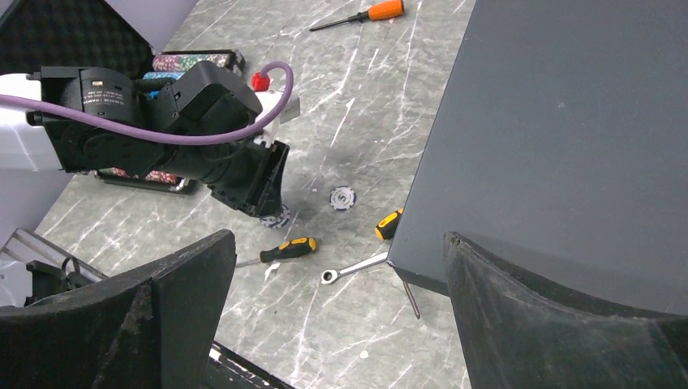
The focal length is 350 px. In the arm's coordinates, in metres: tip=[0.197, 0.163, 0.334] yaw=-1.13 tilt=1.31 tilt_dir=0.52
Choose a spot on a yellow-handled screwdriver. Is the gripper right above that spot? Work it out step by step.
Yellow-handled screwdriver: pixel (299, 246)
Going straight down, the gripper lands at: (418, 313)
Error right in the picture ≈ -0.155 m
Error up in the picture ≈ 0.090 m
Picture right, in the arm's axes = (cos(yaw), sin(yaw)) = (cos(-1.13), sin(-1.13)) = (0.427, -0.904)
Picture up, in the arm's axes = (-sin(yaw), cos(yaw)) = (0.904, 0.427)
Move = error right * picture right + error up * picture up = -0.155 * (0.427, -0.904) + 0.090 * (0.904, 0.427) = (0.015, 0.179) m
New position = tip + move = (0.197, 0.163) + (0.015, 0.179) = (0.212, 0.342) m
Length of the move = sqrt(0.015^2 + 0.179^2) = 0.180 m
Lined up (within 0.02 m)? 0.180 >= 0.02, so no
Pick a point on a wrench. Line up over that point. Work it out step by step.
Wrench: pixel (330, 275)
Going straight down, the gripper lands at: (418, 313)
Error right in the picture ≈ -0.117 m
Error up in the picture ≈ 0.053 m
Picture right, in the arm's axes = (cos(yaw), sin(yaw)) = (cos(-1.13), sin(-1.13)) = (0.427, -0.904)
Picture up, in the arm's axes = (-sin(yaw), cos(yaw)) = (0.904, 0.427)
Move = error right * picture right + error up * picture up = -0.117 * (0.427, -0.904) + 0.053 * (0.904, 0.427) = (-0.002, 0.128) m
New position = tip + move = (0.197, 0.163) + (-0.002, 0.128) = (0.195, 0.291) m
Length of the move = sqrt((-0.002)^2 + 0.128^2) = 0.128 m
Lined up to begin with (within 0.02 m)? 0.128 >= 0.02, so no
